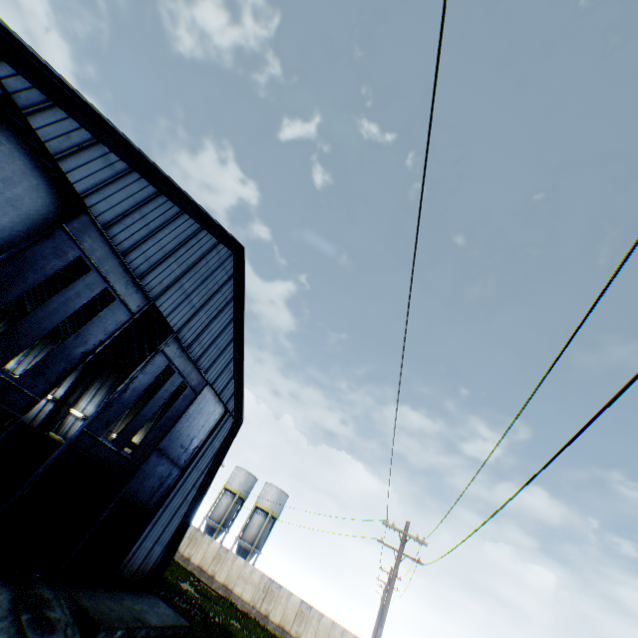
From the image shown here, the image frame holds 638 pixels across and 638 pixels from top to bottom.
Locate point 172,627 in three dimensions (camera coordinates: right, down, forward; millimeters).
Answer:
(-7790, 16457, 17016)

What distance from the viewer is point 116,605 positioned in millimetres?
15000

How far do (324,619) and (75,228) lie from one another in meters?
40.5

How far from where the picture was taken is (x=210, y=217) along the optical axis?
1631cm

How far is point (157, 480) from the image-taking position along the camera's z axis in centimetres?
1805

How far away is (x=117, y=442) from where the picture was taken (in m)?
14.9

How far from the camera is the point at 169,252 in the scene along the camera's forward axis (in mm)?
15086

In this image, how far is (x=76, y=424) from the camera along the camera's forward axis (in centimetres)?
2728

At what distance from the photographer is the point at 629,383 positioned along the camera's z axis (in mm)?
2365

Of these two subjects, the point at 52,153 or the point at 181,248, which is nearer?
the point at 52,153

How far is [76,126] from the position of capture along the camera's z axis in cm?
1061

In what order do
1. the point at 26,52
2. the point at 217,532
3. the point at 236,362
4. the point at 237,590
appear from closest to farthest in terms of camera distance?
the point at 26,52 < the point at 236,362 < the point at 237,590 < the point at 217,532

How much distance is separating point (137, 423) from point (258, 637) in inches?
940

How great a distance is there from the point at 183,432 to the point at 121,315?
8.85m

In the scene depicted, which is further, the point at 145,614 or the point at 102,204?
the point at 145,614

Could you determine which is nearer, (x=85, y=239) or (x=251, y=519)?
(x=85, y=239)

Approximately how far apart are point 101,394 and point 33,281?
21.9 m

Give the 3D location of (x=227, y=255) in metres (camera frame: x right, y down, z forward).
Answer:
(-5.33, -3.70, 18.66)

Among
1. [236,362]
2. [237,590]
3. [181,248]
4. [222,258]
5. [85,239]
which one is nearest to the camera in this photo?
[85,239]

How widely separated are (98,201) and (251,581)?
133 ft

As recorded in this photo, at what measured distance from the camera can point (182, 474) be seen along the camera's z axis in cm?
1966

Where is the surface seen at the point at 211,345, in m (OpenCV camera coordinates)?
(-6.51, 1.60, 19.38)

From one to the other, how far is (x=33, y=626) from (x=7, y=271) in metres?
11.9
